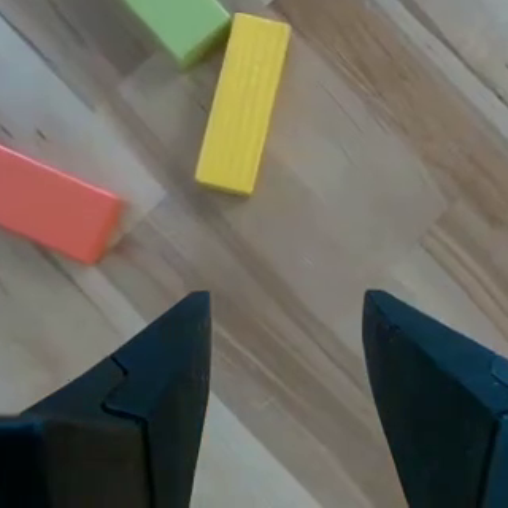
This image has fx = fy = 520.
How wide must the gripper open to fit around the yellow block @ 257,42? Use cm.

2.3 centimeters

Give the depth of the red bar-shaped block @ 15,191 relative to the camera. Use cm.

20.6 centimeters

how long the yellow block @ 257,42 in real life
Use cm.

7.4 centimeters

